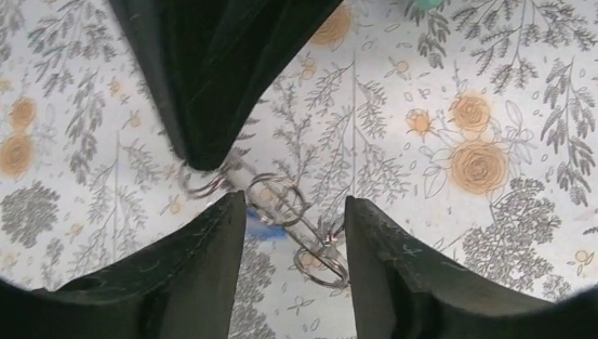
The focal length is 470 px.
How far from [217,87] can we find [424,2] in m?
0.265

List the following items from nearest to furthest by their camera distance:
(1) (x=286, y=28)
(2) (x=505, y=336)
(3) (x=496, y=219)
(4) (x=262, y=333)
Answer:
(2) (x=505, y=336) < (1) (x=286, y=28) < (3) (x=496, y=219) < (4) (x=262, y=333)

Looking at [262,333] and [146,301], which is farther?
[262,333]

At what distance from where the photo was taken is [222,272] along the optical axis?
12.2 cm

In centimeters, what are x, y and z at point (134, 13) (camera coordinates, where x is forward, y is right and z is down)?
(11.0, -4.0, -3.7)

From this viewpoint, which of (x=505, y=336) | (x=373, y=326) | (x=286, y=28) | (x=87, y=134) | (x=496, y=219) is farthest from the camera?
(x=87, y=134)

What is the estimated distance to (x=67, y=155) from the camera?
42.4 cm

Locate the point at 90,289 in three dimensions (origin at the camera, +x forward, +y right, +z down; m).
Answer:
(0.074, -0.033, 0.019)

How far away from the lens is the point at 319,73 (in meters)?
0.384

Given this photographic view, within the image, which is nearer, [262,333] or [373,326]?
[373,326]

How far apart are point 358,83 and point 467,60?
0.284 ft

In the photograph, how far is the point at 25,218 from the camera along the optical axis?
1.388 feet

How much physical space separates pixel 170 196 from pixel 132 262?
1.030 ft

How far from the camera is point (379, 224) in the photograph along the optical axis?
4.52 inches

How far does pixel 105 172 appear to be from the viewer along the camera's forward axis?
0.412 metres

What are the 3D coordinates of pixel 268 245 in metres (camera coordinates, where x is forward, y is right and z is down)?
(0.371, -0.024, 0.060)

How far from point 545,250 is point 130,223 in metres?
0.326

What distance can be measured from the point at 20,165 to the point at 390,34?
359 mm

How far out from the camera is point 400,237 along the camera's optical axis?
0.349 ft

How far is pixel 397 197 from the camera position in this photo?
35.5 cm

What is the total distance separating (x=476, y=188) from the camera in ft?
1.130

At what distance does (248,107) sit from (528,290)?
0.897 feet

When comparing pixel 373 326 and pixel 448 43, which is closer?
pixel 373 326
